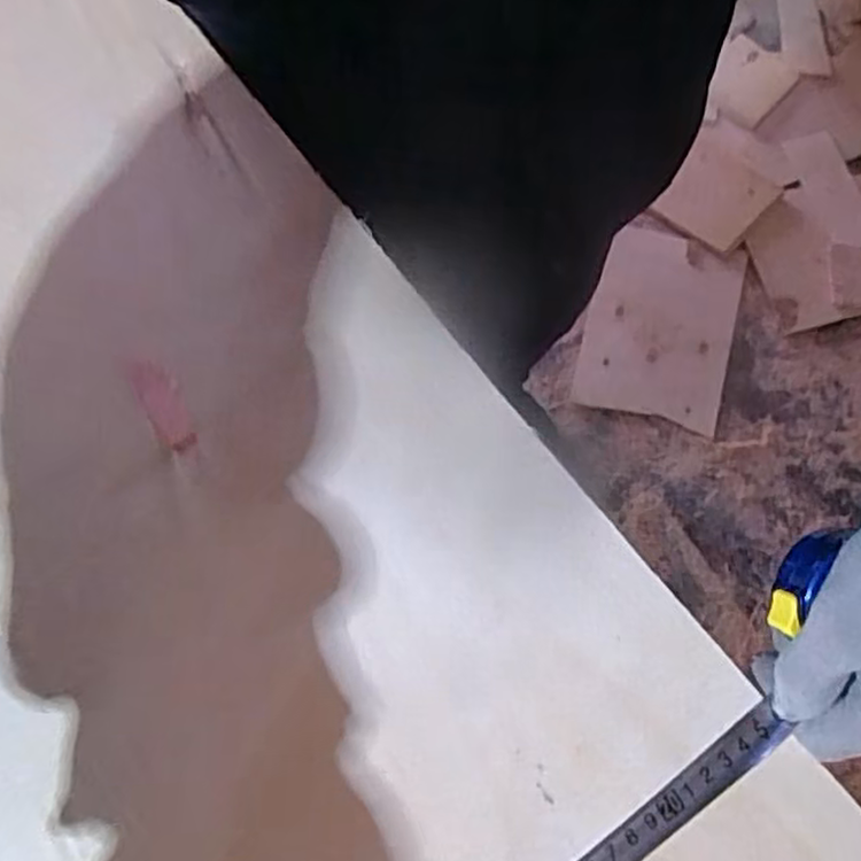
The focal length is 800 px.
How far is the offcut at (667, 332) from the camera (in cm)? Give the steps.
Edge pixels: (682, 236), (637, 415)
Physical size ≈ 31.9 cm
Size in pixels = √((682 - 637)² + (415 - 236)²) = 185 px
Distance from the camera = focal length · physical size / size in pixels = 800 · 31.9 / 185 = 137.9 cm
